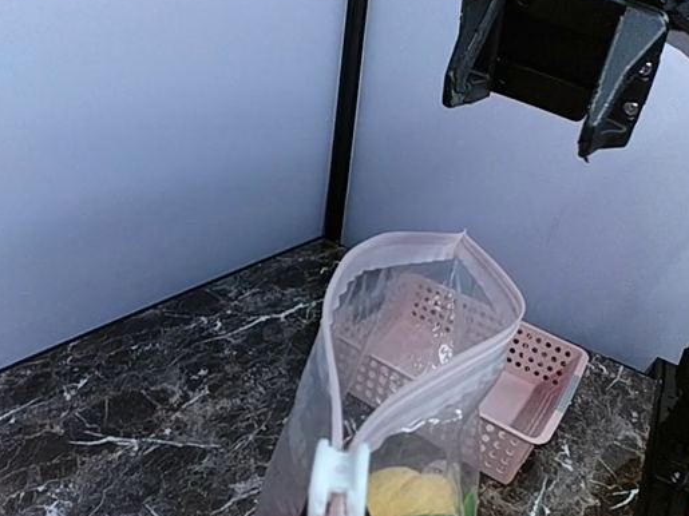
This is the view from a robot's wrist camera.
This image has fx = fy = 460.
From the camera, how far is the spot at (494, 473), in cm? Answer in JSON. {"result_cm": 43.8}
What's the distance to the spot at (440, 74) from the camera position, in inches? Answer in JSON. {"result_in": 31.4}
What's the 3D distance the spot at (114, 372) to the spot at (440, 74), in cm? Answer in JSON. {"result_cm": 73.2}
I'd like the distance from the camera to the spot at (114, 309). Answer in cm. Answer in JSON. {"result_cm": 64.2}
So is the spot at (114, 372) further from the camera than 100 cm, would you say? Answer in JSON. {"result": false}
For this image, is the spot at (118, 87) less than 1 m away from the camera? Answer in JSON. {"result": true}
